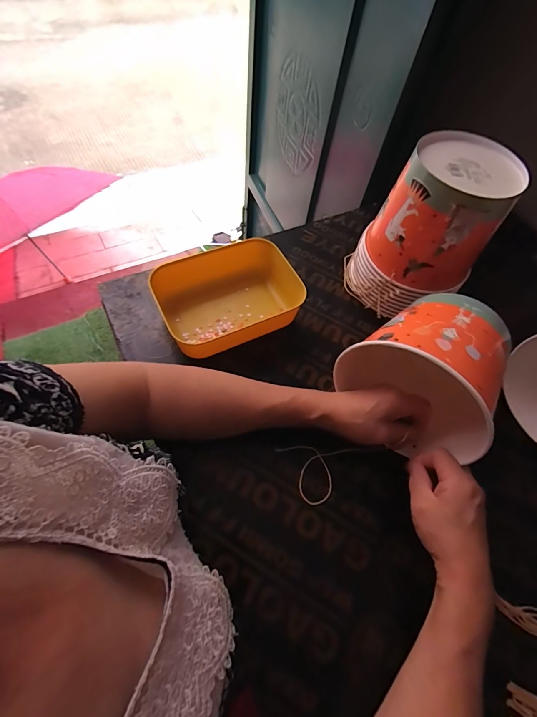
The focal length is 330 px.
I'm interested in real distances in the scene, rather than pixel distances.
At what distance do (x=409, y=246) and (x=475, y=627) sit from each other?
0.39 meters

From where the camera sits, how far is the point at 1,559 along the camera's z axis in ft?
0.56

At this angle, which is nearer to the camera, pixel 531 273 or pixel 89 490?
pixel 89 490

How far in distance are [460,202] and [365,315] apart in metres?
0.19

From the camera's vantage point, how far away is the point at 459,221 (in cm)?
37.5

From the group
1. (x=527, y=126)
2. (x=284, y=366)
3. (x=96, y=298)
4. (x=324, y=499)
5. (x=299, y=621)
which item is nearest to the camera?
(x=299, y=621)

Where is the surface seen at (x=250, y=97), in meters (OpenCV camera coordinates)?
(-0.061, -0.869, 1.095)

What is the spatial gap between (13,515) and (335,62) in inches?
34.62

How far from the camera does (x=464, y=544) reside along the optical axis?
28.8 cm

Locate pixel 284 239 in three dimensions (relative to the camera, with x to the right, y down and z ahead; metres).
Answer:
(0.028, -0.210, 0.580)

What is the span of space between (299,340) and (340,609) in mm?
315

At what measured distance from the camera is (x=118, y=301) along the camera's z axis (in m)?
0.48

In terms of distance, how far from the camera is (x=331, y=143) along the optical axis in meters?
0.75

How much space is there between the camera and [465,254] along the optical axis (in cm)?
42.2

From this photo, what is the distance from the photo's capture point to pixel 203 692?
21.8 cm

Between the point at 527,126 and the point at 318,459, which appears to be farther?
the point at 527,126

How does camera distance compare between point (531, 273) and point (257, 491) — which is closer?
point (257, 491)

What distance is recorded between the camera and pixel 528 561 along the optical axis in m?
0.36

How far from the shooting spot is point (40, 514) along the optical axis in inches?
7.56

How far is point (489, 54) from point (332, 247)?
1.176 ft

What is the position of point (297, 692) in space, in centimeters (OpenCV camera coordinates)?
(2.6, 29.8, 29.4)

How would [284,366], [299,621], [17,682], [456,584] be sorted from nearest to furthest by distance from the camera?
[17,682] → [456,584] → [299,621] → [284,366]

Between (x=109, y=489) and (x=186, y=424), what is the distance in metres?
0.12
